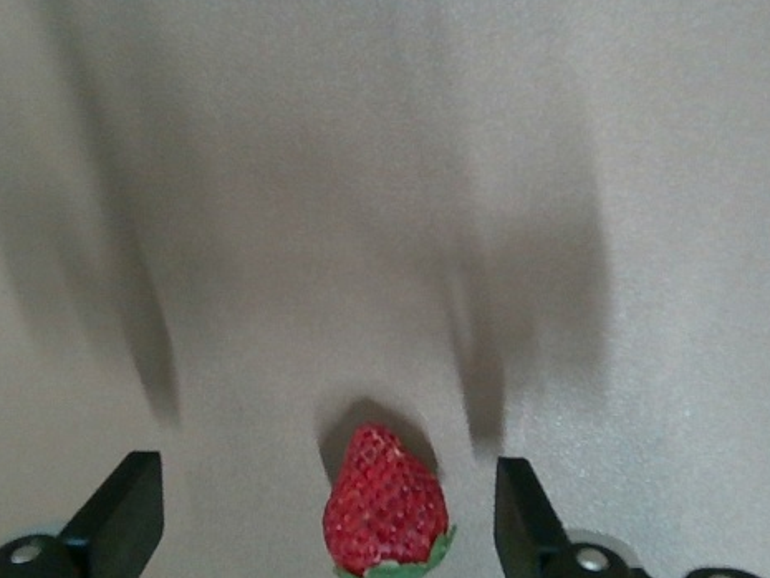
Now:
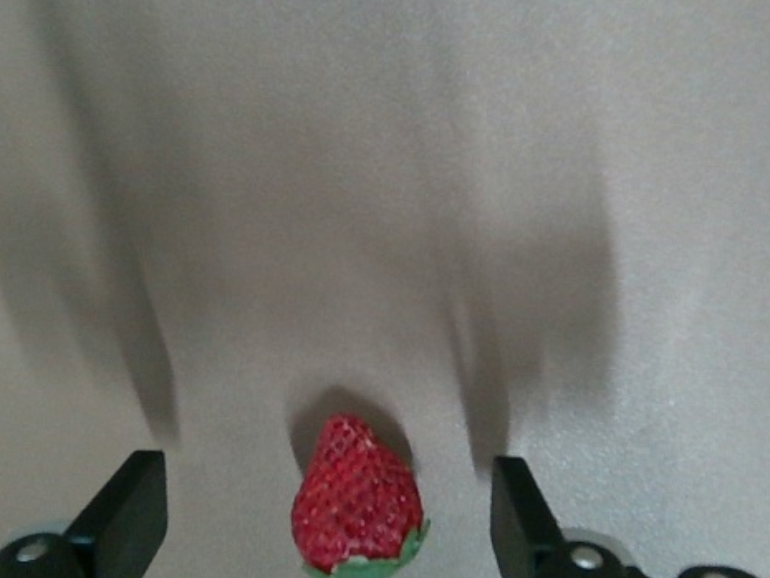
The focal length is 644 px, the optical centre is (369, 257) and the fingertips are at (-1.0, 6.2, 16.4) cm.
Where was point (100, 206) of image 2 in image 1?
[108, 201]
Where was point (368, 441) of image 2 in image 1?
[396, 450]
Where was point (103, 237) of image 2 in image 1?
[111, 233]
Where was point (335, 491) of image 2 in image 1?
[366, 499]
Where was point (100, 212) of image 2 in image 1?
[108, 208]
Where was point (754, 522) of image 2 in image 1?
[767, 528]
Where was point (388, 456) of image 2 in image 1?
[415, 464]
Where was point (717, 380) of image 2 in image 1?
[731, 392]
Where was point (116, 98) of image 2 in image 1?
[125, 96]
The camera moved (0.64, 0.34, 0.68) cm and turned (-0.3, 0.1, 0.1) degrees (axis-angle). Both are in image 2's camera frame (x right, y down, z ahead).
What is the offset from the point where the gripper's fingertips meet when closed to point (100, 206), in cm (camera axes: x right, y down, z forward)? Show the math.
In image 1: (108, 201)
Lens distortion: small
With the camera's turn undone = (108, 201) rotated by (0.3, -0.1, -0.1) degrees = (106, 198)
Parallax in y = 198 - 206 = -8 px, too small to triangulate
Estimated depth ≈ 15.2 cm
Right of the camera = (x - centre x) × depth / focal length = (100 - 369) × 15.2 / 644 = -6.3 cm
Down from the camera = (y - centre y) × depth / focal length = (206 - 257) × 15.2 / 644 = -1.2 cm
From the fingertips = (right, down, depth) - fingertips = (-6.3, -1.2, 15.2) - (-1.0, 6.2, 16.4) = (-5.3, -7.4, -1.2) cm
Would closing now pinch that exact spot? no
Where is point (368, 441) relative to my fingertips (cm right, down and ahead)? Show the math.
In image 1: (396, 450)
Lens distortion: small
With the camera's turn undone = (396, 450) rotated by (0.3, -0.1, -0.1) degrees = (395, 446)
Parallax in x = 395 - 368 = 27 px
Pixels from centre = 395 - 369 = 26 px
Depth = (focal length × move right - pixels from centre × move ahead) / parallax = (644 × 0.64 - 26 × 0.68) / 27 = (412.16 - 17.68) / 27 = 394.48 / 27 = 14.6 cm
Right of the camera = (x - centre x) × depth / focal length = (368 - 369) × 14.6 / 644 = 0.0 cm
Down from the camera = (y - centre y) × depth / focal length = (441 - 257) × 14.6 / 644 = 4.2 cm
From the fingertips = (right, down, depth) - fingertips = (0.0, 4.2, 14.6) - (-1.0, 6.2, 16.4) = (1.0, -2.0, -1.8) cm
Would closing now pinch that exact spot? no
